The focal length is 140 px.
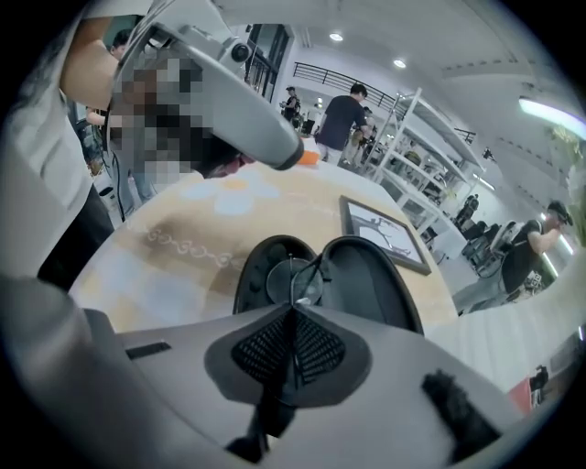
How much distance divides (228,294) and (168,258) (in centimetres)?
8.1

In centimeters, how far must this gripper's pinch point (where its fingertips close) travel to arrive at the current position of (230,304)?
5.2

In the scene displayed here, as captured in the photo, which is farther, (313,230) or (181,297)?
(313,230)

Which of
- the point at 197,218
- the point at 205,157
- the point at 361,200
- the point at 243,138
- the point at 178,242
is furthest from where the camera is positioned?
the point at 361,200

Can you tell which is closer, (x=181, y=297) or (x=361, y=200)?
(x=181, y=297)

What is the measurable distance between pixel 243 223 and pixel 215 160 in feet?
0.34

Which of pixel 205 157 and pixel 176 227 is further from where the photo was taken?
pixel 176 227

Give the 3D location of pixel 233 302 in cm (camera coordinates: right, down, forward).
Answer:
(-5.5, 6.2, 11.2)

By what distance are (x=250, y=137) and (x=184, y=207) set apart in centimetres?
18.3

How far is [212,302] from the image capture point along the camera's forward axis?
0.11m

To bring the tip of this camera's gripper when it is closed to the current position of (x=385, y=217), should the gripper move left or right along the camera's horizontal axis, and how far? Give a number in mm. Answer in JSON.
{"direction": "right", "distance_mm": 230}

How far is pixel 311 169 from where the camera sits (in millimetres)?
428

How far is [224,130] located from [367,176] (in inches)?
107.52

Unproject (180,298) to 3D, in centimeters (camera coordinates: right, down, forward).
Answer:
(-10.4, 5.8, 9.8)

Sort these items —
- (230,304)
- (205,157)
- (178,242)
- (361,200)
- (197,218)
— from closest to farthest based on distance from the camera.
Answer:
(205,157) < (230,304) < (178,242) < (197,218) < (361,200)

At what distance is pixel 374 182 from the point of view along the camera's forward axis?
0.58 m

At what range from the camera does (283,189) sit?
28.2 cm

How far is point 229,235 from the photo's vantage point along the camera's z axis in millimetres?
163

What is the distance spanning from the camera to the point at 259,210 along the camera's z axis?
214mm

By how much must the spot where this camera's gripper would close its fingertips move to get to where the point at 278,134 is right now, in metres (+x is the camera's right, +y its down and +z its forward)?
(-0.001, -0.105, -0.045)

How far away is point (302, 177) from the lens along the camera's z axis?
0.36 meters

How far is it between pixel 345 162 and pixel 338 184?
220.3 cm

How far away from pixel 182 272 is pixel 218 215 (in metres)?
0.09

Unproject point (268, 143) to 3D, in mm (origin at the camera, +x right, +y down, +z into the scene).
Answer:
(-13, -47, 63)

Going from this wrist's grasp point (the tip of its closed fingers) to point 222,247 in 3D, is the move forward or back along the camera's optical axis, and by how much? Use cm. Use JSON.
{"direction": "forward", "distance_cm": 4.2}

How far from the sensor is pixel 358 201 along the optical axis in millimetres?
357

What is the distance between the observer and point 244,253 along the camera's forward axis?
0.500ft
